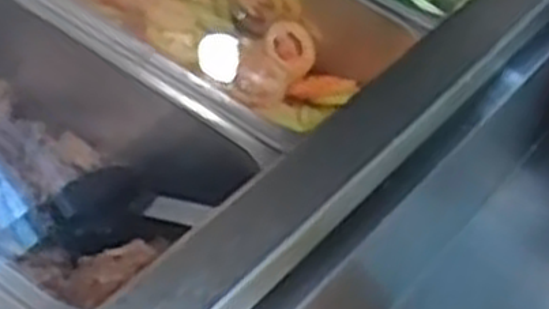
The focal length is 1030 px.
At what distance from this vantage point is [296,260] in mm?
511

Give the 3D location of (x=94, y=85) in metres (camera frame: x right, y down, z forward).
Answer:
(-0.115, -0.045, 0.675)

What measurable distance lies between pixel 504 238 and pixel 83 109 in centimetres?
30.3

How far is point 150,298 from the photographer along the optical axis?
1.543ft

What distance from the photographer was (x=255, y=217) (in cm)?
52.1

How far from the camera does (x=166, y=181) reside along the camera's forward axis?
25.10 inches

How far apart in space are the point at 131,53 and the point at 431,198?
0.220m

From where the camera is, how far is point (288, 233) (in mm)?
514

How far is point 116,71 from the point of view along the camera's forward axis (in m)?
0.656

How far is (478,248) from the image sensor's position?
2.322 feet

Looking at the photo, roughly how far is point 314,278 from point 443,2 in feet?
1.609

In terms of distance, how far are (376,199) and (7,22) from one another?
29.1 centimetres

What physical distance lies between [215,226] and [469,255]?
0.831ft

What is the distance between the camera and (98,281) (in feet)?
1.893

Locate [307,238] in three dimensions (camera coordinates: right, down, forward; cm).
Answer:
(1.6, 4.2, 51.4)

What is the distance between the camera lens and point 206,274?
1.587 feet

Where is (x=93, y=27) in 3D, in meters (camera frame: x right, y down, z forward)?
(-0.115, -0.081, 0.666)
